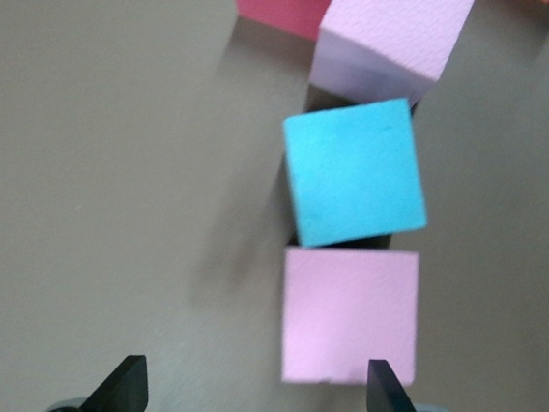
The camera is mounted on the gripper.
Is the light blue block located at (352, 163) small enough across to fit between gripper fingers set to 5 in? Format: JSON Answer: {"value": true}
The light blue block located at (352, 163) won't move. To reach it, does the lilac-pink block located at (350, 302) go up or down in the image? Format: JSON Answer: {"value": "up"}
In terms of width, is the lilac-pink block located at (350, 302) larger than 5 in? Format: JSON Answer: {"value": false}
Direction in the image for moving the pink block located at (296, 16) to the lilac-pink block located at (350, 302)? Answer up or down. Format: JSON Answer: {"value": "down"}
